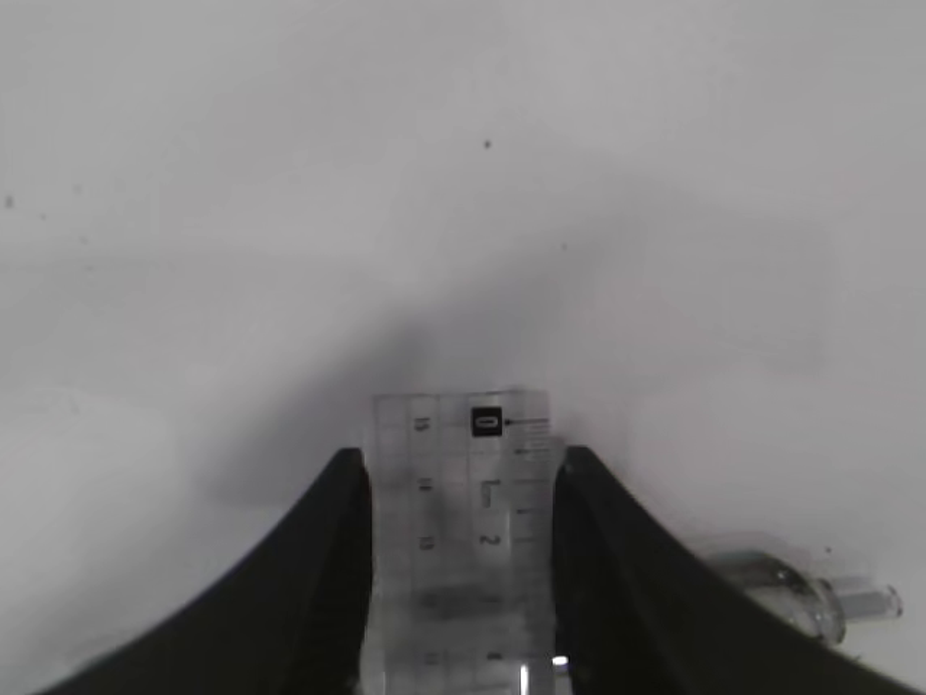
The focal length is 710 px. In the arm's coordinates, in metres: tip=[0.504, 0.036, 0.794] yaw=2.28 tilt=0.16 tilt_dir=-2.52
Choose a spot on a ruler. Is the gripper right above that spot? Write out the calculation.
Ruler: pixel (465, 536)
Spot straight below the gripper: (459, 465)
Error right in the image ~ 0.000 m
Error up in the image ~ -0.012 m
Image right, in the arm's axes = (cos(yaw), sin(yaw)) = (cos(2.28), sin(2.28)) = (-0.651, 0.759)
Image up, in the arm's axes = (-sin(yaw), cos(yaw)) = (-0.759, -0.651)
Move = error right * image right + error up * image up = 0.000 * (-0.651, 0.759) + (-0.012) * (-0.759, -0.651) = (0.009, 0.008) m
Goal = tip + move = (0.504, 0.036) + (0.009, 0.008) = (0.513, 0.044) m
Distance to move = sqrt(0.009**2 + 0.008**2) = 0.012 m
Lined up (within 0.02 m)? 0.012 < 0.02, so yes
